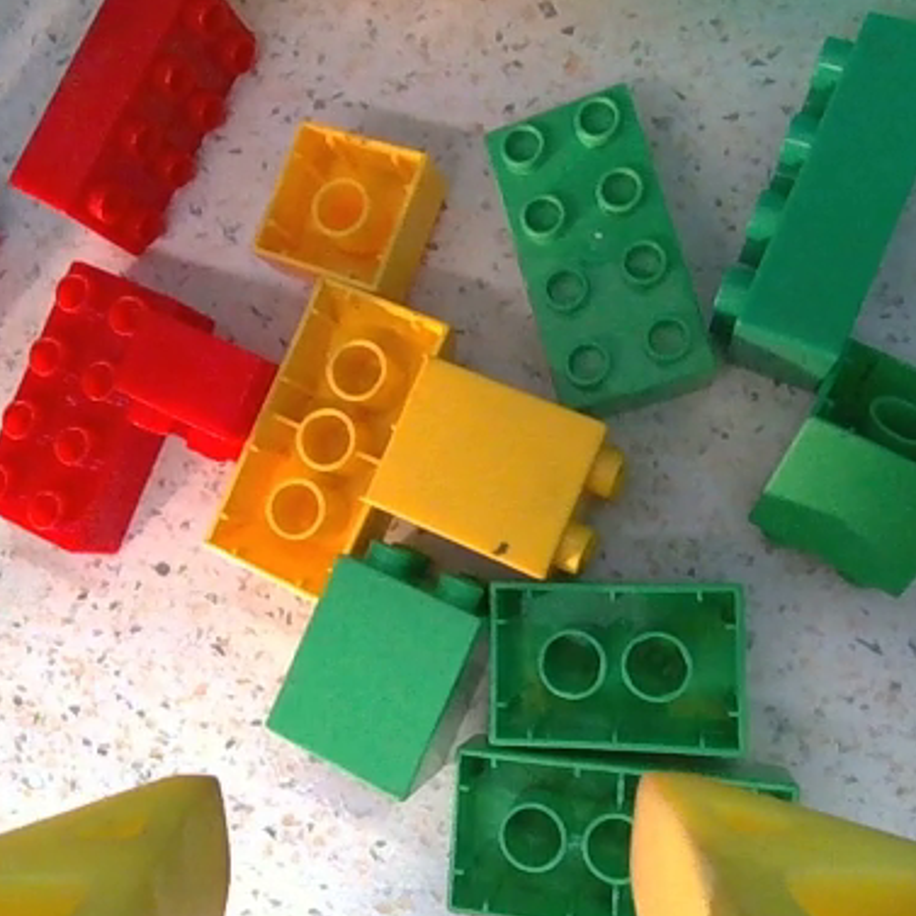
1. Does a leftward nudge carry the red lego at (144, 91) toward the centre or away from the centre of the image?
away from the centre
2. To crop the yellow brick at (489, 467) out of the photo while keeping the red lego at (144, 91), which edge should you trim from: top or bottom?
bottom
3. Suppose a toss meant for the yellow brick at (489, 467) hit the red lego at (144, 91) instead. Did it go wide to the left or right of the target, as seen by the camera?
left
